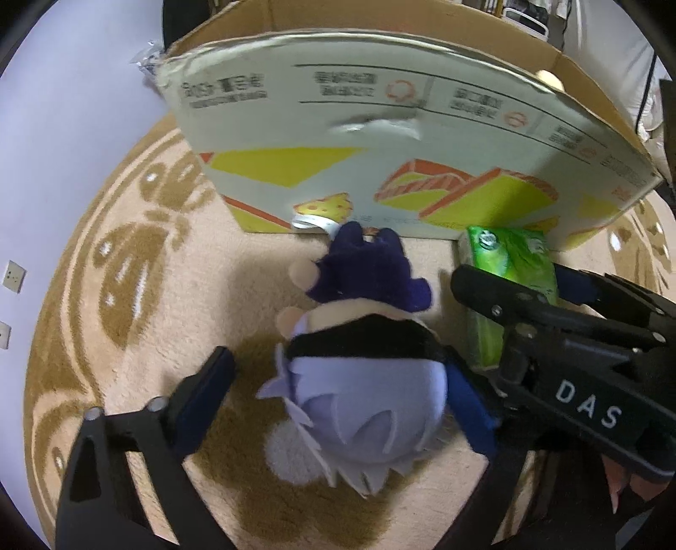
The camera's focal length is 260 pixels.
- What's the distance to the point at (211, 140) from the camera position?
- 0.074 meters.
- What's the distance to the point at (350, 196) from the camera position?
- 0.109 meters.
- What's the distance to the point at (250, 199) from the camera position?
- 0.112 meters.
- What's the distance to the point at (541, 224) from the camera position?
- 0.113 meters.
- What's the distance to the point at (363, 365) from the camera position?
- 0.078 meters.
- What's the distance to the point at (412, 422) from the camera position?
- 0.074 meters.
